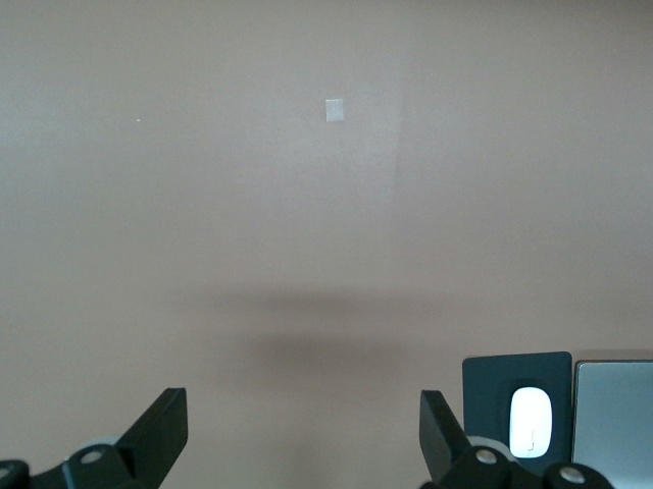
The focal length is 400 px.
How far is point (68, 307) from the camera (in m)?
0.594
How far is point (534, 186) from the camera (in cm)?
55.4
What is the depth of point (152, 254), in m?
0.581
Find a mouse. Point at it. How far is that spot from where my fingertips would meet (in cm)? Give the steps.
Where the fingertips would meet: pixel (304, 398), depth ≈ 16.4 cm
Mouse: pixel (532, 413), depth ≈ 57.6 cm
Ahead = object depth − fingertip depth = 57.6 − 16.4 = 41.2 cm
Right of the fingertips ≈ 30.8 cm
Down from the fingertips ≈ 17.9 cm
Straight-line distance = √(ahead² + right² + down²) = √(41.2² + 30.8² + 17.9²) = 54.5 cm
